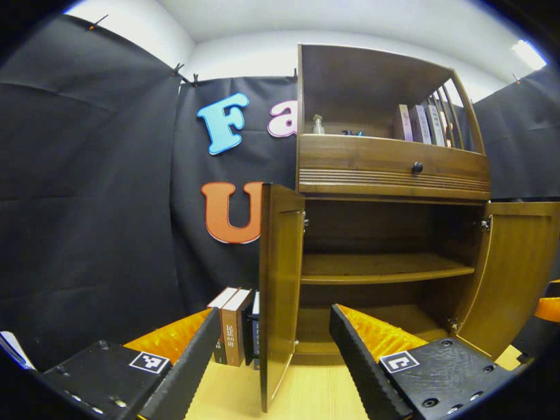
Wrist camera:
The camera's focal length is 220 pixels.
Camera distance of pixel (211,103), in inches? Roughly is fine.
37 in
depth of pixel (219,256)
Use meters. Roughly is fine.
0.94 m
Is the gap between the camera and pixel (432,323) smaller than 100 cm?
yes
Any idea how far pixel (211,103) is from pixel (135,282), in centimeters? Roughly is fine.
97 cm
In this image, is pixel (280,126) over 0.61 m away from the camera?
yes
